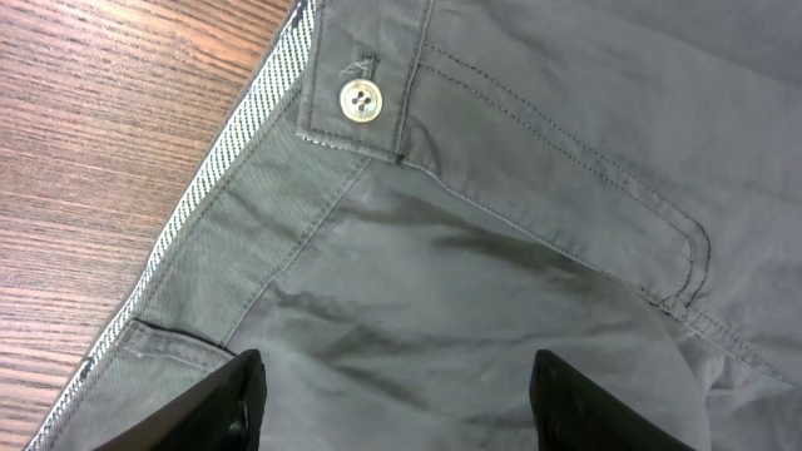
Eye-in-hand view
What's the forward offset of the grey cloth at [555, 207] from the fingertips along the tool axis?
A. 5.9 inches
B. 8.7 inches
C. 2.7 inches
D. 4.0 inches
D. 4.0 inches
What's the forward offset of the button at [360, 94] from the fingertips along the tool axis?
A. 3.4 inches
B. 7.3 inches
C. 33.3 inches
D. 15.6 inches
A. 3.4 inches
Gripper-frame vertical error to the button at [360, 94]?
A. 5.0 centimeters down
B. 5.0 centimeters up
B. 5.0 centimeters up
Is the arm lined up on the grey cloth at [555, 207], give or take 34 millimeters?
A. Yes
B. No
B. No
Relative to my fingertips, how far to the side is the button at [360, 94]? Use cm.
1.5 centimeters to the left
